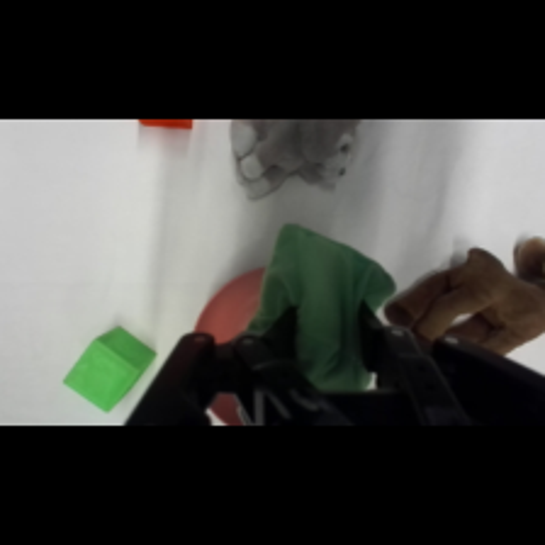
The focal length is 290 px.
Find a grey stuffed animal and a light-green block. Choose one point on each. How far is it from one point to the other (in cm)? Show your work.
Grey stuffed animal: at (268, 152), depth ≈ 27.8 cm
Light-green block: at (108, 371), depth ≈ 29.8 cm
Gap in the image plane ≈ 26.9 cm
Depth gap = 29.8 − 27.8 = 2.0 cm
Straight-line distance = √(gap in the image plane² + depth gap²) = √(26.9² + 2.0²) = 27.0 cm
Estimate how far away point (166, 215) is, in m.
0.336
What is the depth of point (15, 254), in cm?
33.7
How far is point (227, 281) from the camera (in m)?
0.342
